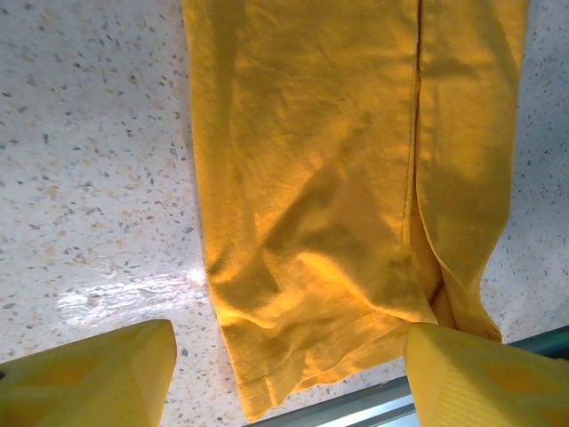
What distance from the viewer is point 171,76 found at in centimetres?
16.5

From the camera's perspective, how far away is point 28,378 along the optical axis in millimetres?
63

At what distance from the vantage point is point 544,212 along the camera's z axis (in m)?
0.271

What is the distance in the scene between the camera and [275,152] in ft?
0.610

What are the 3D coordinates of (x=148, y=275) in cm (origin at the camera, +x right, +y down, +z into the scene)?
(-7.2, 3.3, 18.2)

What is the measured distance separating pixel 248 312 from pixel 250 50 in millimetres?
136

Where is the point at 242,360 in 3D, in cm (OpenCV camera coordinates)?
(-2.4, 8.3, 19.4)

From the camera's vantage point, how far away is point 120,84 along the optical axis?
159 millimetres

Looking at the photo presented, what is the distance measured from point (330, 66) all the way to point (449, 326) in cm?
18.7

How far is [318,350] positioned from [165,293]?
0.099 m

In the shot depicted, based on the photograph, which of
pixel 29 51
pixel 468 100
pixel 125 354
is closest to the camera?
pixel 125 354

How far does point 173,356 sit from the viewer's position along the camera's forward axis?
0.095 metres

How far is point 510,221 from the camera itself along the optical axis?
26.1 centimetres

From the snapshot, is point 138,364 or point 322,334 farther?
point 322,334

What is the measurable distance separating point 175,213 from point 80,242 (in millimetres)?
47

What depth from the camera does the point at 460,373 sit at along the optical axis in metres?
0.065

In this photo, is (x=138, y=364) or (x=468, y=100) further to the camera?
(x=468, y=100)

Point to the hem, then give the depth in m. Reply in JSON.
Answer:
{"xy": [293, 357], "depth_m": 0.209}
